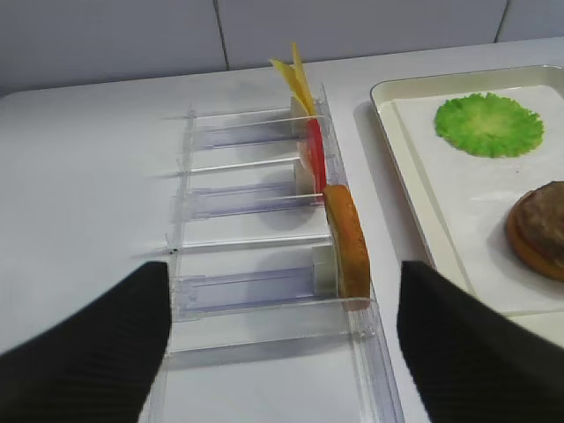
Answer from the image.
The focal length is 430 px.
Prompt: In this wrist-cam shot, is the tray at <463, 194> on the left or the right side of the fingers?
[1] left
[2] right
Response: 2

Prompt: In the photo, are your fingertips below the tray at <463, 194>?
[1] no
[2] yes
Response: 2

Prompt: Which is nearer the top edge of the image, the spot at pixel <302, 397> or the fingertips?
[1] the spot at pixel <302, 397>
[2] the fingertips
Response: 2

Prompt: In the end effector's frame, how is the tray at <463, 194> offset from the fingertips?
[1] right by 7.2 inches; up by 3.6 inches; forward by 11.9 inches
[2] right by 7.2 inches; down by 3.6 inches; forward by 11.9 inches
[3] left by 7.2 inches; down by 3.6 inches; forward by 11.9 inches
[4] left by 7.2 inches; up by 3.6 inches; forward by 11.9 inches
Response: 2

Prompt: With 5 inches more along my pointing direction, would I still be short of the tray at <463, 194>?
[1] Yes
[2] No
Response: 1

